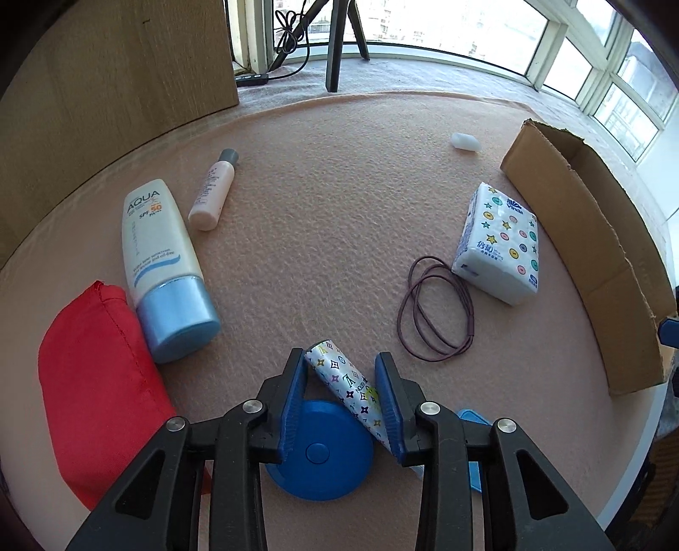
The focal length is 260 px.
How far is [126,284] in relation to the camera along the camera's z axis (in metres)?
0.14

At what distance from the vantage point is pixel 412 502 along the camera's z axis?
9.8 cm

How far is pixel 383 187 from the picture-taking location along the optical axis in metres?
0.18

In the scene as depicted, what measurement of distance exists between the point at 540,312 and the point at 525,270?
49 mm

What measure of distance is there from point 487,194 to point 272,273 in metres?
0.15

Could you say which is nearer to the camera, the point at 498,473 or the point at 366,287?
the point at 498,473

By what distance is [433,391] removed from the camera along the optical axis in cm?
12.4

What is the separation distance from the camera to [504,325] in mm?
142

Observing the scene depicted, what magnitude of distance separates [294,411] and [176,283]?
85 mm

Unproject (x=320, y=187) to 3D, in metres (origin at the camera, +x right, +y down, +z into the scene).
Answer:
(-0.015, -0.072, 0.176)

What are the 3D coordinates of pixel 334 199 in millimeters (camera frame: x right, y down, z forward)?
(-4, -61, 173)

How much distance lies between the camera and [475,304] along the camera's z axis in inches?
5.80

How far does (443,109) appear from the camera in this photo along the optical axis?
0.26 m

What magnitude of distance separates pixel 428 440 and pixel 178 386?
12.5 centimetres

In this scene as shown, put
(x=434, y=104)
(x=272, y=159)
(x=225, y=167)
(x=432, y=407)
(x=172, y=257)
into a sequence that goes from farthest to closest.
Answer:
(x=434, y=104) → (x=272, y=159) → (x=225, y=167) → (x=172, y=257) → (x=432, y=407)

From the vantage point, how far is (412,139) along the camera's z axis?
0.21 metres

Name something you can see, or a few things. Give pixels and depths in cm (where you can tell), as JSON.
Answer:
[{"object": "small pink bottle", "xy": [212, 191], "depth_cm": 14.7}, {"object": "tissue pack", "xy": [501, 242], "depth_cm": 13.3}, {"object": "round blue disc", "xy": [335, 462], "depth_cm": 9.4}, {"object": "looped hair tie", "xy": [437, 314]}, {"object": "small white cap", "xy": [466, 142], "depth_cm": 21.0}, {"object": "sunscreen tube", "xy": [164, 263], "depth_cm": 11.5}]

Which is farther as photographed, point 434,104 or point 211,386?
point 434,104
